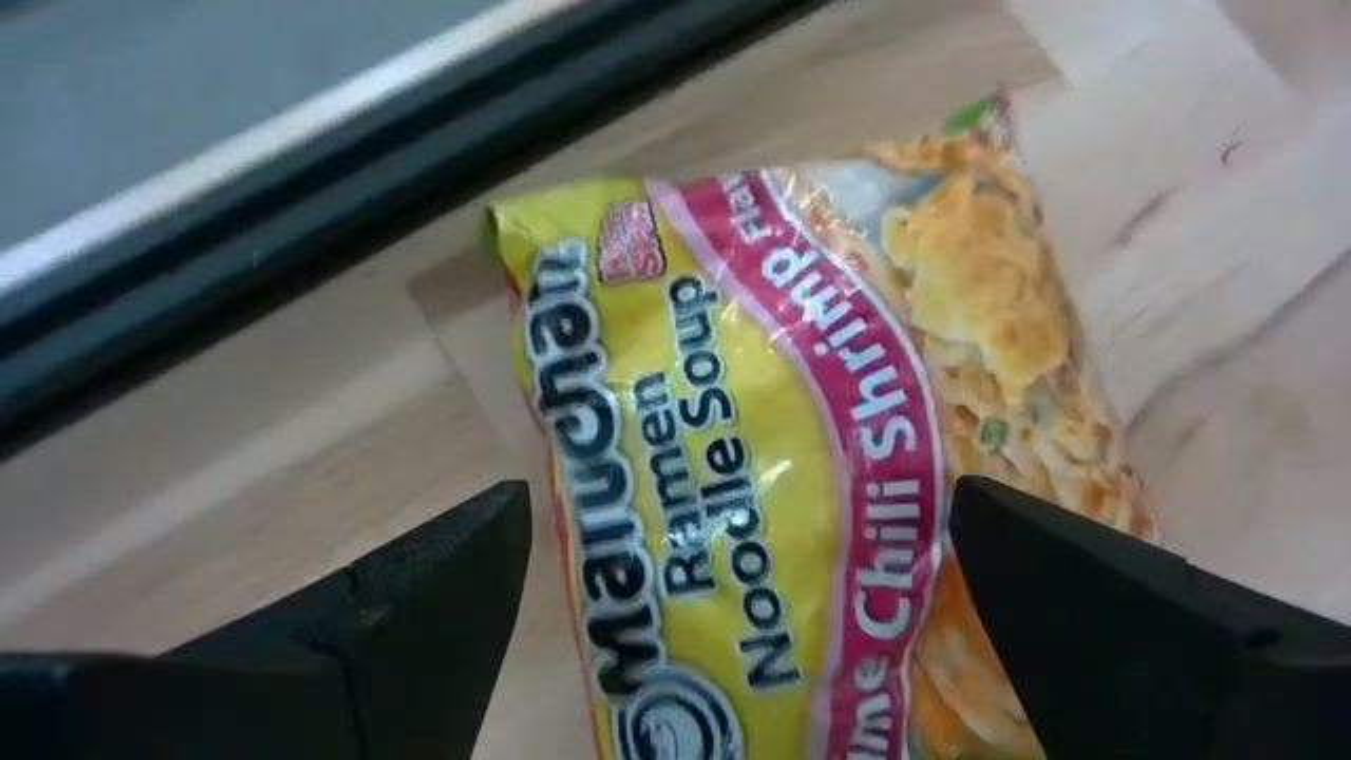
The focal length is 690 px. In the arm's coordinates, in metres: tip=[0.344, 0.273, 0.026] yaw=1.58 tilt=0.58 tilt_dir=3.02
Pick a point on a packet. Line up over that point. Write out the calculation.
Packet: pixel (798, 336)
Where the gripper would land: (744, 505)
Offset right in the picture ≈ 0.009 m
Offset up in the picture ≈ 0.027 m
Picture right, in the arm's axes = (cos(yaw), sin(yaw)) = (cos(1.58), sin(1.58)) = (-0.009, 1.000)
Picture up, in the arm's axes = (-sin(yaw), cos(yaw)) = (-1.000, -0.009)
Move = offset right × picture right + offset up × picture up = 0.009 × (-0.009, 1.000) + 0.027 × (-1.000, -0.009) = (-0.027, 0.009) m
Target = tip + move = (0.344, 0.273) + (-0.027, 0.009) = (0.317, 0.282) m
Distance to move = √((-0.027)² + 0.009²) = 0.028 m
Lined up to begin with (within 0.02 m)? 0.028 ≥ 0.02, so no
